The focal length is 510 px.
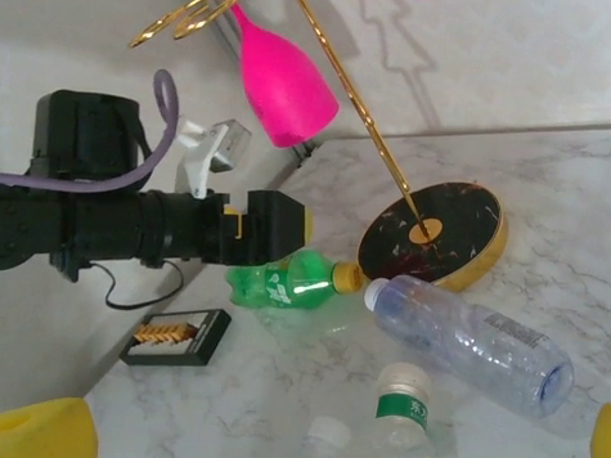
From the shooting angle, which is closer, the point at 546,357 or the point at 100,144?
the point at 546,357

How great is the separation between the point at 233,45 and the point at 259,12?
0.07m

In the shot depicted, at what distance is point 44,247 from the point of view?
34.9cm

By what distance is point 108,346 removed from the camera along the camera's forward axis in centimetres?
72.9

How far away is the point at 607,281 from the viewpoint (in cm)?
37.5

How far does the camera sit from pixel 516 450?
1.049 ft

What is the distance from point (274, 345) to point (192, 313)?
14.4 centimetres

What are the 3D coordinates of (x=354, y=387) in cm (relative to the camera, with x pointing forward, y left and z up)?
(42.9, -4.2, -13.6)

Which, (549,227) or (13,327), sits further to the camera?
(13,327)

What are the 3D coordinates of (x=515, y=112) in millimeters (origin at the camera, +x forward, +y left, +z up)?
(578, -246, 137)

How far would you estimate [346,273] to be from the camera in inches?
19.03

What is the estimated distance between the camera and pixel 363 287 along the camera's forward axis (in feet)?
1.70

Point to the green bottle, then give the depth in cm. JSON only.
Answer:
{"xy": [277, 284], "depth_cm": 51.2}

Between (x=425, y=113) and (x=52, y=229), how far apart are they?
0.48 m

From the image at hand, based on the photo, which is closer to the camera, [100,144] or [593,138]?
[100,144]

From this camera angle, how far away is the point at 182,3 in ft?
2.44

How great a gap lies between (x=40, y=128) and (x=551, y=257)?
0.42 m

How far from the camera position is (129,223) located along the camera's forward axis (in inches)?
15.37
